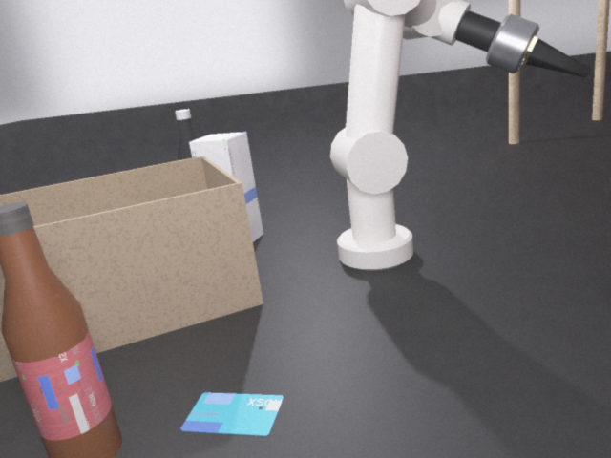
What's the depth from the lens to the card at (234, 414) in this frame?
I'd say 18.7 inches.
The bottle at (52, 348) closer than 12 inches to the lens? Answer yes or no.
no
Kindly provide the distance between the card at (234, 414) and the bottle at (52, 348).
The distance is about 6.9 inches.
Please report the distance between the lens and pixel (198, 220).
Maybe 24.5 inches.
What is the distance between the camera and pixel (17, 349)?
The depth is 15.3 inches.
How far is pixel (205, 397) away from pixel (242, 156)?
I'd say 18.9 inches.
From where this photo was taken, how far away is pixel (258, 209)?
37.0 inches or so.
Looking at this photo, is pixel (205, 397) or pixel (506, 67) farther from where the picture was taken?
Pixel (506, 67) is the farther one.
